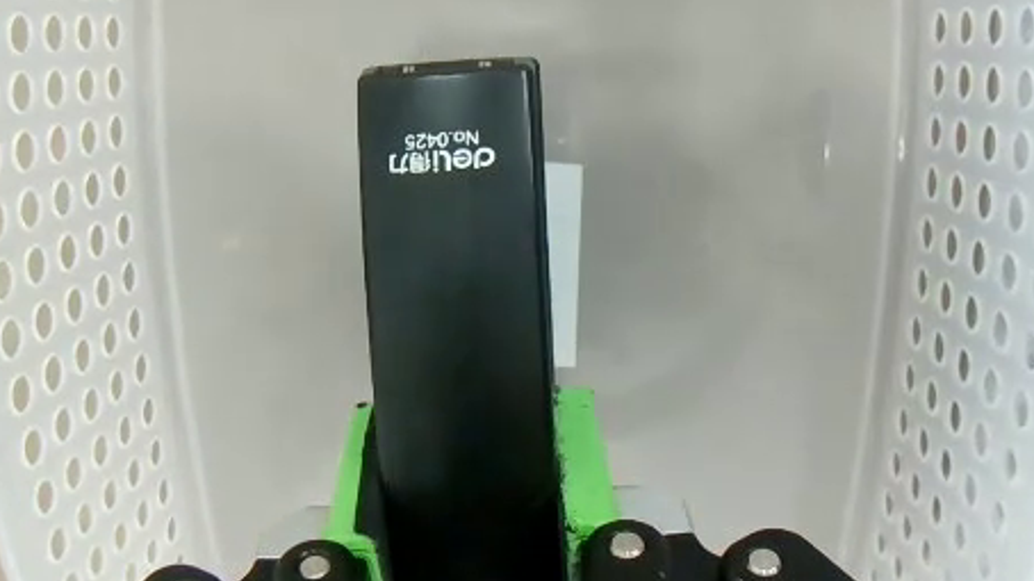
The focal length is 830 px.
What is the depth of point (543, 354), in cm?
12.6
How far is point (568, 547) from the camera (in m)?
0.119
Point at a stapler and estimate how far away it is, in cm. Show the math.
Pixel: (458, 370)
Opposite edges: (372, 400), (552, 390)
Size in the image = √((552 − 372)² + (400 − 390)²) = 180 px
Physical size ≈ 2.8 cm
Depth = focal length × physical size / size in the image = 830 × 2.8 / 180 = 12.9 cm
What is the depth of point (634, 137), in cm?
18.7
